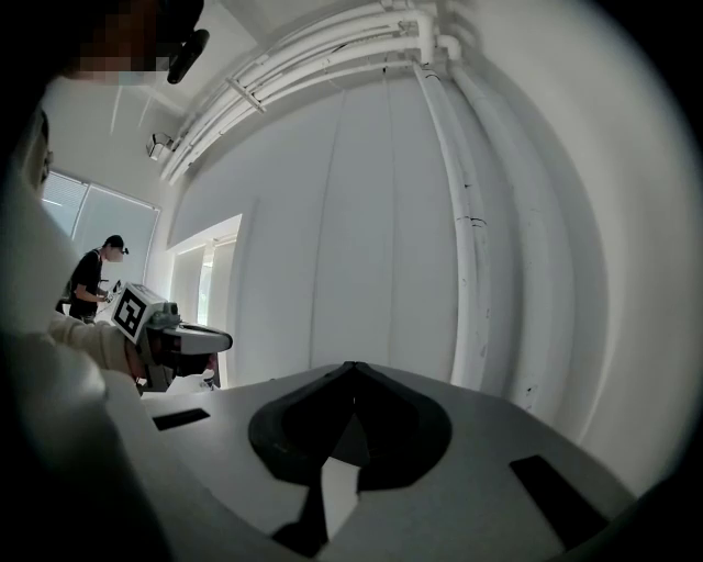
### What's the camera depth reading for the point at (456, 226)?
40.2 centimeters

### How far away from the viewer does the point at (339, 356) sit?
56.1 centimeters

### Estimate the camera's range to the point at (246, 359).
72.2 centimeters

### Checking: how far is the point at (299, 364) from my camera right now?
61.3 centimeters

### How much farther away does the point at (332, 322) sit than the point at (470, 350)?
23.9 centimeters

